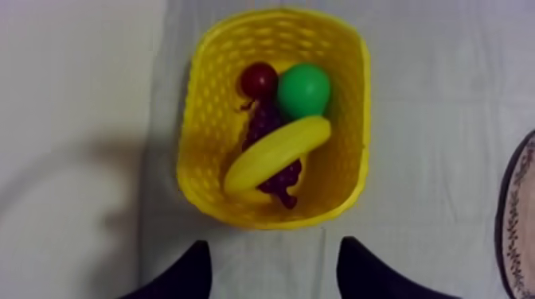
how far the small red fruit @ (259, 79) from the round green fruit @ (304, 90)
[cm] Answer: 5.7 centimetres
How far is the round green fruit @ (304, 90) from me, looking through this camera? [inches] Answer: 12.9 inches
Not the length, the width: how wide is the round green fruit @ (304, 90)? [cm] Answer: 6.1 centimetres
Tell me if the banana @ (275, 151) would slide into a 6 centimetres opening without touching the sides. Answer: yes
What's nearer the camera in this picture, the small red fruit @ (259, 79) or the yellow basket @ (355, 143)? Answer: the yellow basket
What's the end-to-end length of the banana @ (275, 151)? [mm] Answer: 132 millimetres
